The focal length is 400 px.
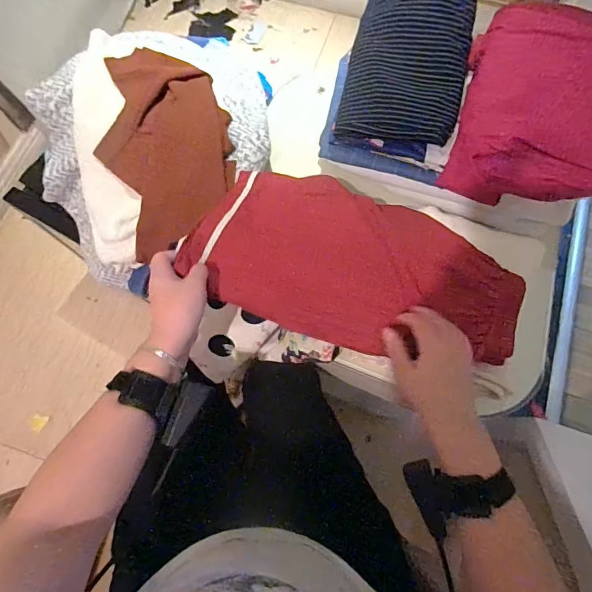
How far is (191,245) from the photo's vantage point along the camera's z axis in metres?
0.511

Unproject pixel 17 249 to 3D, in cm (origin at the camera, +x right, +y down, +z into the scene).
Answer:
(-88.0, -14.7, 126.4)

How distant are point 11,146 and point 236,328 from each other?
3.938 feet

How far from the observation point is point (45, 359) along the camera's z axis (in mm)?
1197

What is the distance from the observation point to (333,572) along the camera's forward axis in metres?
0.478

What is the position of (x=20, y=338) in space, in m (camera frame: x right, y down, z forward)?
(-0.837, 0.128, 1.215)

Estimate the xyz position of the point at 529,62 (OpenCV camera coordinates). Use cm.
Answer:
(29.9, -29.9, 51.1)

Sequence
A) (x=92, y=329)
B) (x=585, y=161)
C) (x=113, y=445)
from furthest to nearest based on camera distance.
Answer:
(x=92, y=329), (x=585, y=161), (x=113, y=445)

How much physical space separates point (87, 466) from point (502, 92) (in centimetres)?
64.0

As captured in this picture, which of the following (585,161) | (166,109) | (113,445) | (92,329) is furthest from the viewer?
(92,329)

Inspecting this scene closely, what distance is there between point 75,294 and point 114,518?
1.012 meters

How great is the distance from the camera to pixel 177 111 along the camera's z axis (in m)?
0.616

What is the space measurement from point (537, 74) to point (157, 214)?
1.828 ft

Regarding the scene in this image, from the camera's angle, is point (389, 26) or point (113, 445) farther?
point (389, 26)

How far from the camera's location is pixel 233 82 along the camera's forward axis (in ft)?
2.352

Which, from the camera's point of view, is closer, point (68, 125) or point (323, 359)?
point (323, 359)

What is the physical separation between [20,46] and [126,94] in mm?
888

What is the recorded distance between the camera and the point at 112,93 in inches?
24.88

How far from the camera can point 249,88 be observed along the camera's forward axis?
71.6cm

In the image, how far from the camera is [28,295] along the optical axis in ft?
4.088

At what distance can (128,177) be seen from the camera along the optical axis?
0.622 metres

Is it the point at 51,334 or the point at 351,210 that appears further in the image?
the point at 51,334

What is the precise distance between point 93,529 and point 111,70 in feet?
2.104
